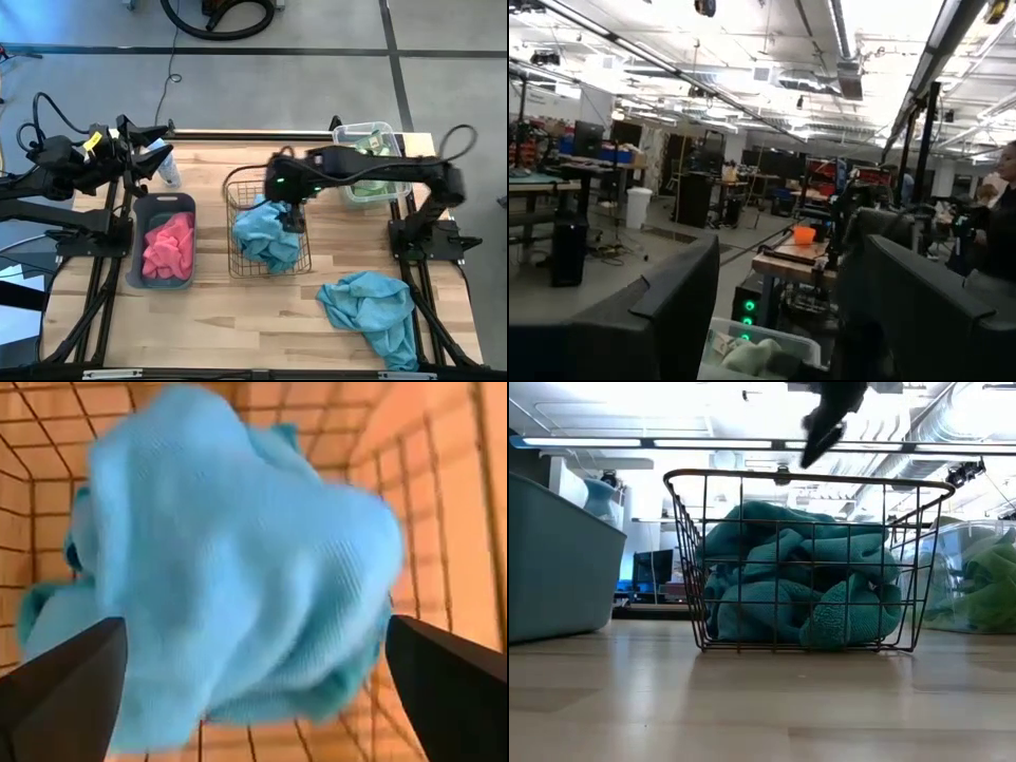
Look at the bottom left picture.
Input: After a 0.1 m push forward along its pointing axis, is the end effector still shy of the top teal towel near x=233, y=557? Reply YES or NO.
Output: NO.
